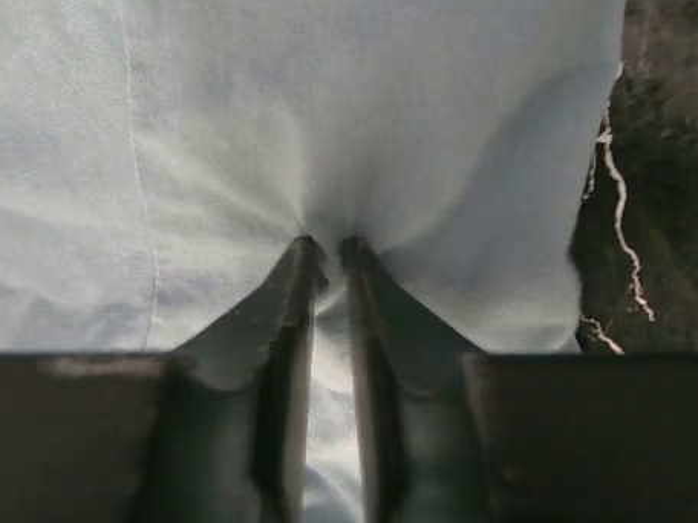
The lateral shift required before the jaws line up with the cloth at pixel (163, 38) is 3.7 cm to the left.
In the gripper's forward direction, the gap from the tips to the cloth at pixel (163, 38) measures 2.8 cm.
